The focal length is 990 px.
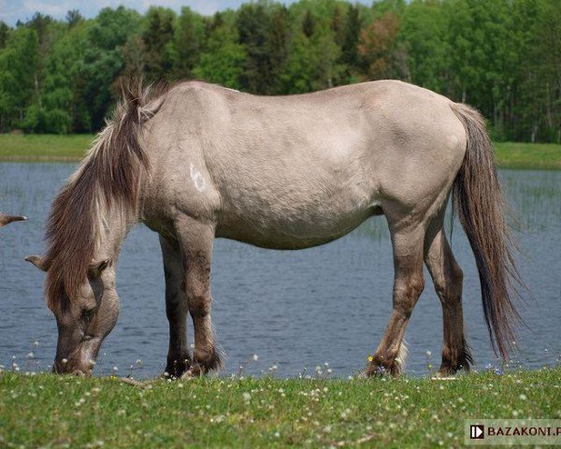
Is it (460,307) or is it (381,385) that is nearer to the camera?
(381,385)

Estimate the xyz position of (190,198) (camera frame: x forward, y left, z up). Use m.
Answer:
(8.13, 0.74, 0.21)

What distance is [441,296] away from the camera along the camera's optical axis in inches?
348

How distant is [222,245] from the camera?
25219mm

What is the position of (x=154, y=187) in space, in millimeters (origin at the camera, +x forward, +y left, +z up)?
(8234, 1043, 306)

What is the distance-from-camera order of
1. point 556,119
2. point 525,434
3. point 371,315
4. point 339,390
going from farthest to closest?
point 556,119 → point 371,315 → point 339,390 → point 525,434

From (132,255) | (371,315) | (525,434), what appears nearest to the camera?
(525,434)

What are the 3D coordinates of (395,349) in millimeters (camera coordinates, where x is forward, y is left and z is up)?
(8453, -975, -1063)

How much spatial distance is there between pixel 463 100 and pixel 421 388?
68.5 metres

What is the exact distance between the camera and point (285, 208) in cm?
844

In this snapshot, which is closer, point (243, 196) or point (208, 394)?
point (208, 394)

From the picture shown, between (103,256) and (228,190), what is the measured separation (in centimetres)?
118

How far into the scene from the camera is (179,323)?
873cm

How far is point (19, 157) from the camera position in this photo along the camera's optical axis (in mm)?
54844

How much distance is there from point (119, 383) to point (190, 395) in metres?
0.61

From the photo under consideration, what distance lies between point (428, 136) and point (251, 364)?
5100 millimetres

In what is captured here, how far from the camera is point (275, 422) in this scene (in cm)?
598

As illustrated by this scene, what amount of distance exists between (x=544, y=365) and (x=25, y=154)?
48748 mm

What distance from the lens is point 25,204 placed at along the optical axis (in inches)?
1080

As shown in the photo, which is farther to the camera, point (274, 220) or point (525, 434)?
point (274, 220)

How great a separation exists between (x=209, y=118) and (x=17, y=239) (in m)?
15.6

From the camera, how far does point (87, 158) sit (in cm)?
830

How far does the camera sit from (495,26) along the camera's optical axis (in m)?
77.1
